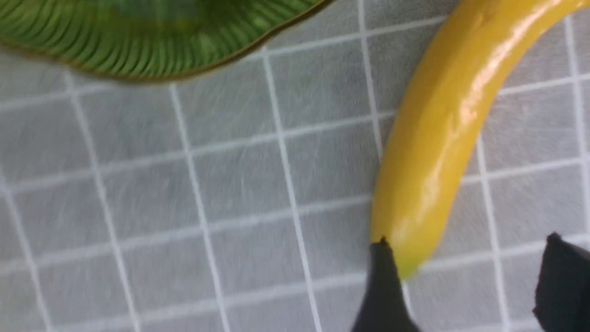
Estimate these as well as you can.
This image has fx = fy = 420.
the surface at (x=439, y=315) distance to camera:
0.219 m
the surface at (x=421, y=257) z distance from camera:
0.186 m
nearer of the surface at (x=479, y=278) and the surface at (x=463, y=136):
the surface at (x=463, y=136)
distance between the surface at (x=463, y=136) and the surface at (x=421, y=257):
0.056 m
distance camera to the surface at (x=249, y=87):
0.208 m
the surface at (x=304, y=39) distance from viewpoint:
0.204 m
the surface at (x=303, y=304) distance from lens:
0.222 m
